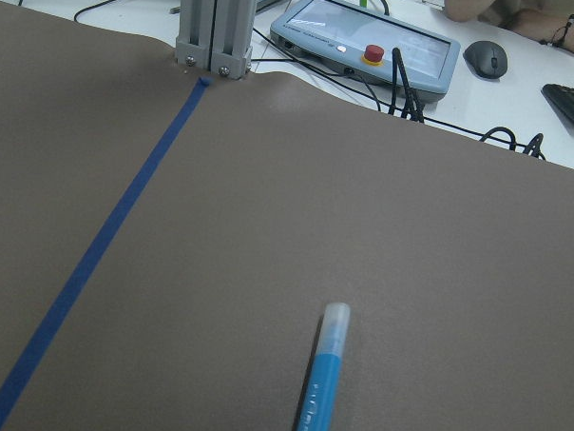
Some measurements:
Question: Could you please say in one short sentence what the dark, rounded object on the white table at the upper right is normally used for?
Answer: It is a computer mouse, used to move a pointer on a screen.

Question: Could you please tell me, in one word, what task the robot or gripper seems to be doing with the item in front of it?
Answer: Reaching

Question: What's the depth of the blue pen at (319, 380) in this frame? In centimeters, please. Leave out the unit.
Answer: 26.8

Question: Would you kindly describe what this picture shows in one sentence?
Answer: A blue pen-like object with a translucent pale end lies on a brown-grey surface marked with a blue line, while a metal post, a control panel with a red button, a computer mouse, cables and part of a person's arm are visible behind it.

